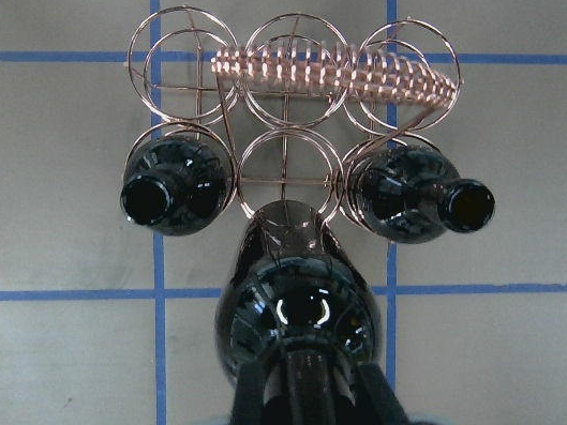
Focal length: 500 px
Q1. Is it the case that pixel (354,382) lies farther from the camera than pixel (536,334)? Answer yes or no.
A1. no

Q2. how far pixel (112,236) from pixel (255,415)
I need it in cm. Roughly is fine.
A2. 41 cm

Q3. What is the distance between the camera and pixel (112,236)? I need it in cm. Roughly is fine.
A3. 50 cm

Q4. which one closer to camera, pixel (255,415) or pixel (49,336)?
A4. pixel (255,415)

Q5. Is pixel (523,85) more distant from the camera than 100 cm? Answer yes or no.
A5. no

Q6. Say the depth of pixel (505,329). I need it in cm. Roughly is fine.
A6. 53 cm

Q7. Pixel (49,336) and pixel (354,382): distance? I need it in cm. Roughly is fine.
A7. 44 cm

